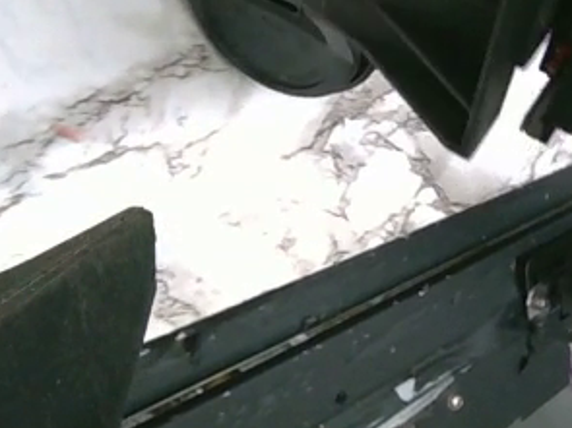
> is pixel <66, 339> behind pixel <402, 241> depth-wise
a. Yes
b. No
b
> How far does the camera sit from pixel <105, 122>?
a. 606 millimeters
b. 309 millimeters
b
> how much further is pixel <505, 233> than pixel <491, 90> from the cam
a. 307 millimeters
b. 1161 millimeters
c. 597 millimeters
a
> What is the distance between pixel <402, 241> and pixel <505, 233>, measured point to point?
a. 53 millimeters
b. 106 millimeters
b
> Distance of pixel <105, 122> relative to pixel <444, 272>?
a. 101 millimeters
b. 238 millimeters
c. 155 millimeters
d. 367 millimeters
b
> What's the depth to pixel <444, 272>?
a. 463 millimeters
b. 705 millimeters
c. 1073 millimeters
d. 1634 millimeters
a
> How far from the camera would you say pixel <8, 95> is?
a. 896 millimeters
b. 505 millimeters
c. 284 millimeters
c
